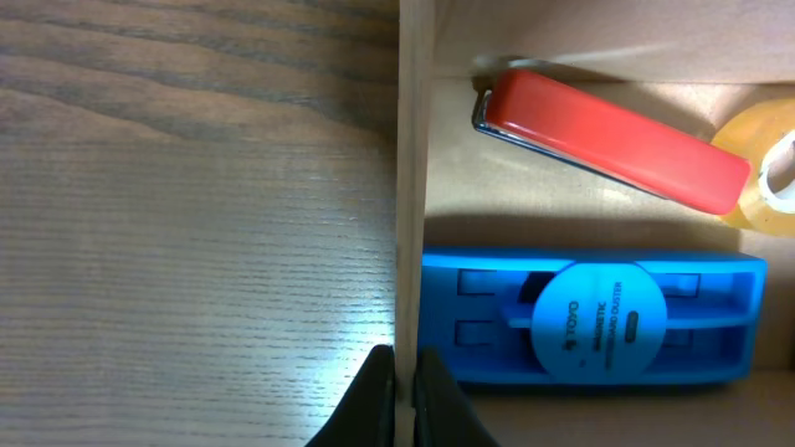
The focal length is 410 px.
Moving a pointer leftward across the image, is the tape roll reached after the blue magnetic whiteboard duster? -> no
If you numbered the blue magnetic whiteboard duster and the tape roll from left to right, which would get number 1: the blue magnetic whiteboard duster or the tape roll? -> the blue magnetic whiteboard duster
